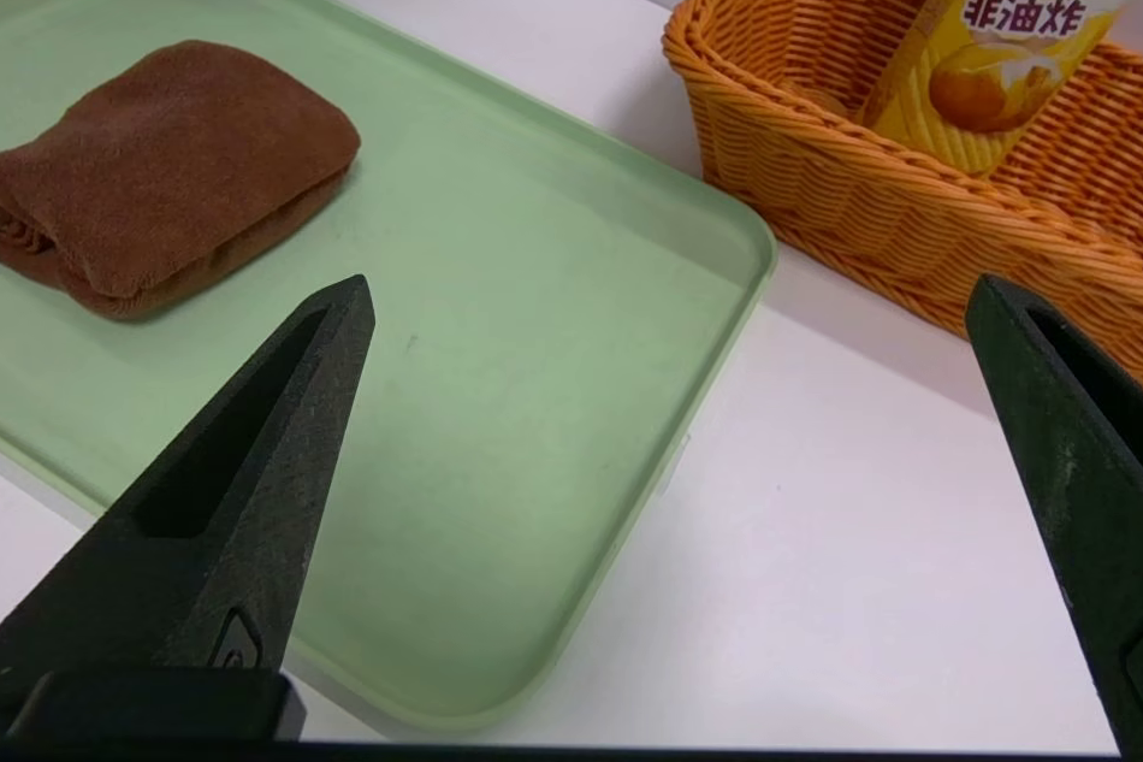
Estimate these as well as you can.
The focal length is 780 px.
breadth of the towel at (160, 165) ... 8.4 centimetres
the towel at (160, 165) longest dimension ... 12.7 centimetres
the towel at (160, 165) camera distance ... 26.5 centimetres
